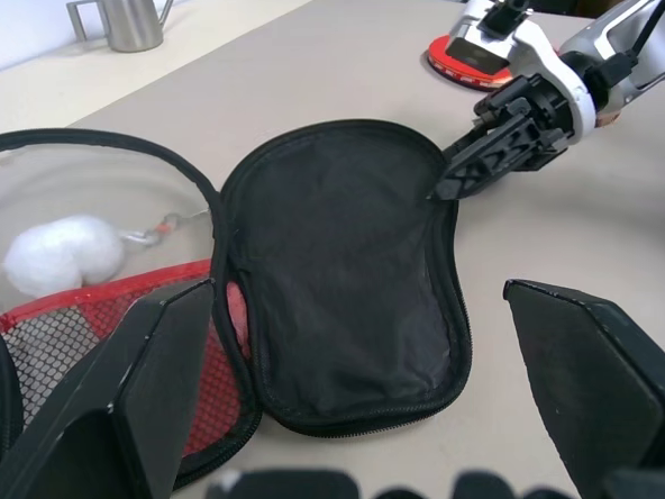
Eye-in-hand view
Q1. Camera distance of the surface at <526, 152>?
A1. 0.284 metres

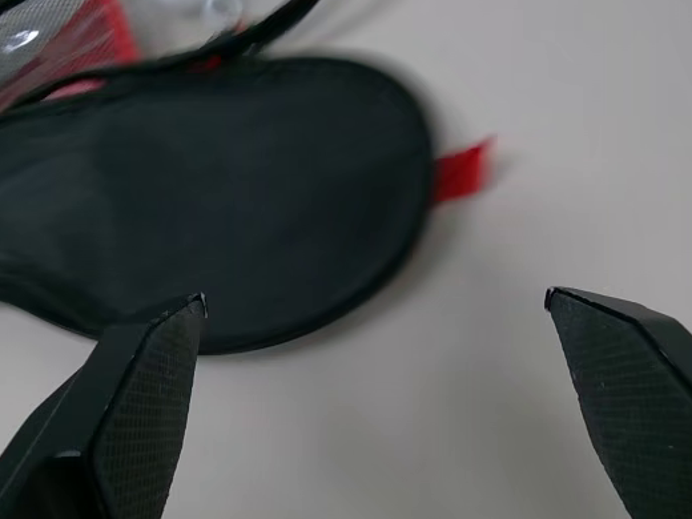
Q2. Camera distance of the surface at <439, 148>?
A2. 0.231 metres

